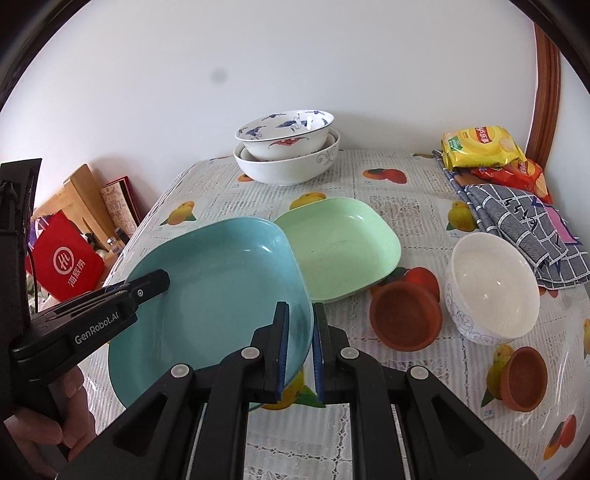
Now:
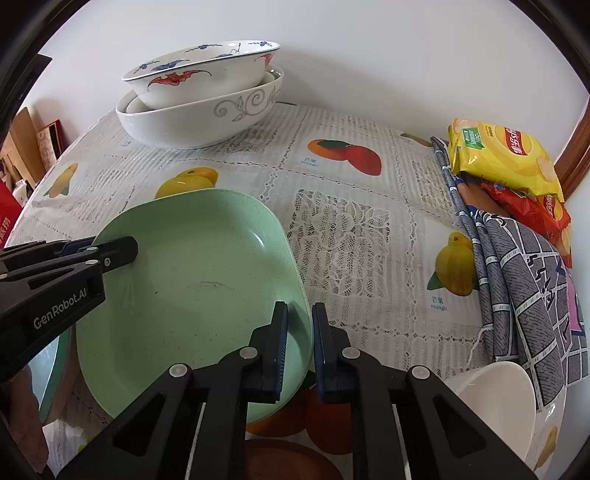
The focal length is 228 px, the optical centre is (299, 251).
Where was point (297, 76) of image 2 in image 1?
[338, 130]
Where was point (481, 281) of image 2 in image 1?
[477, 221]
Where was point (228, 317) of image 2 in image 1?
[357, 253]
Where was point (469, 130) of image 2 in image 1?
[452, 139]
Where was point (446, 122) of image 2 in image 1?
[439, 138]
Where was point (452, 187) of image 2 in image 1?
[451, 178]
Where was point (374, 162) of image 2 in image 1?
[401, 176]
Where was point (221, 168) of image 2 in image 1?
[323, 192]
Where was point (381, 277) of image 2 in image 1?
[421, 227]
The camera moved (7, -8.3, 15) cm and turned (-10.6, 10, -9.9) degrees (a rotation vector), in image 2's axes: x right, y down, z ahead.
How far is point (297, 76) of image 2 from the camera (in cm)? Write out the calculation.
Match in image 1: (338, 130)
Lens distortion: too large to triangulate
Estimated depth ≈ 26.6 cm
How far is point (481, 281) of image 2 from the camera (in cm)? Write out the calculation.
Match in image 1: (477, 221)
Lens distortion: too large to triangulate
Estimated depth ≈ 15.6 cm
